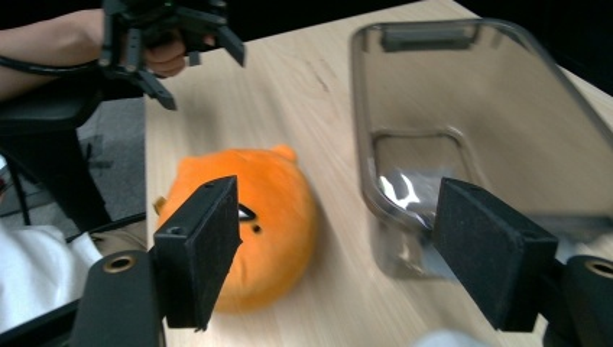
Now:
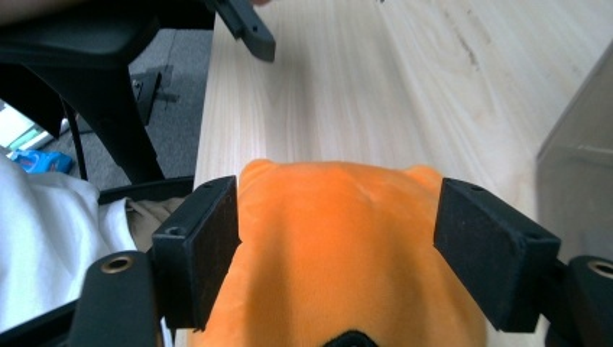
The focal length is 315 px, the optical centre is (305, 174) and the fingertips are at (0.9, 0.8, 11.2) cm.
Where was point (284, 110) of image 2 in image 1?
[204, 140]
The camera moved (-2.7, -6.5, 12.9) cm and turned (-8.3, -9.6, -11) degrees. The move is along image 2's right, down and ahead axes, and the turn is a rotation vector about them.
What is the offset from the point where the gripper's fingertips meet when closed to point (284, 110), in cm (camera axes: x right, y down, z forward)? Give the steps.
In image 1: (204, 140)
Lens distortion: small
Without the rotation = (204, 140) rotated by (8.3, 9.6, 11) degrees = (270, 81)
Disparity in y = 81 − 110 = -29 px
Pixels from centre = 81 − 174 = -93 px
Depth = (focal length × move down − pixels from centre × move ahead) / disparity = (315 × (-6.5) − (-93) × 12.9) / (-29) = (-2047.5 − (-1199.7)) / (-29) = -847.8 / (-29) = 29.2 cm
Right of the camera = (x − centre x) × depth / focal length = (284 − 305) × 29.2 / 315 = -1.9 cm
Down from the camera = (y − centre y) × depth / focal length = (110 − 174) × 29.2 / 315 = -5.9 cm
From the fingertips = (right, down, depth) − fingertips = (-1.9, -5.9, 29.2) − (0.9, 0.8, 11.2) = (-2.8, -6.7, 18.0) cm
Between the fingers? no
